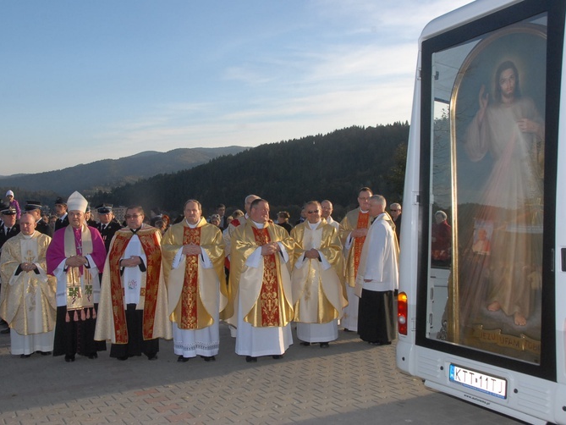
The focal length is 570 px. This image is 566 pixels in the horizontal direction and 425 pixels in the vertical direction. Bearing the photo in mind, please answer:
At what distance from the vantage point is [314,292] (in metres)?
8.19

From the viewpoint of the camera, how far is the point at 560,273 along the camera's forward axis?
360 cm

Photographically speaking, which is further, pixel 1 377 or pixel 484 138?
pixel 1 377

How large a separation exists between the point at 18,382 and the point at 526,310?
573 centimetres

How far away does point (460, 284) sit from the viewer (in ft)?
15.4

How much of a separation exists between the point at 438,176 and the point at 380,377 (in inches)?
115

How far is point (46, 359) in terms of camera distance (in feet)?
26.0

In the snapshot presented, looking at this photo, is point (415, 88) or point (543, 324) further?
point (415, 88)

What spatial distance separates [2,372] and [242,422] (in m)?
3.80

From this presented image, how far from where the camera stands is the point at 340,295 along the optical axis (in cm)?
836

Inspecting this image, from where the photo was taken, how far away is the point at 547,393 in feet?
12.3

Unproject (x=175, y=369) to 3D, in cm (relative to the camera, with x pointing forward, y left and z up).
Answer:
(722, 136, -198)

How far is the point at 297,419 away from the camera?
5291mm

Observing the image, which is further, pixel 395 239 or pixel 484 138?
pixel 395 239

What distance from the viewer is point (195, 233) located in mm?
7921

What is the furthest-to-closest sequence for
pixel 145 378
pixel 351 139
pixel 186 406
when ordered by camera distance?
pixel 351 139
pixel 145 378
pixel 186 406

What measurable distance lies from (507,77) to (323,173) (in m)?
68.2

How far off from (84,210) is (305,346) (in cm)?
373

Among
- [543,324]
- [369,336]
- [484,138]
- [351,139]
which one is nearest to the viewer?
[543,324]

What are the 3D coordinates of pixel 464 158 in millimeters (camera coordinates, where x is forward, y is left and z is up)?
(4603, -1453, 429)

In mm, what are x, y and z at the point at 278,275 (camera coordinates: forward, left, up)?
(7797, 58, -857)

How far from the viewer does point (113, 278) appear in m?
7.90

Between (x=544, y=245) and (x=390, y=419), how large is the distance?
2395 millimetres
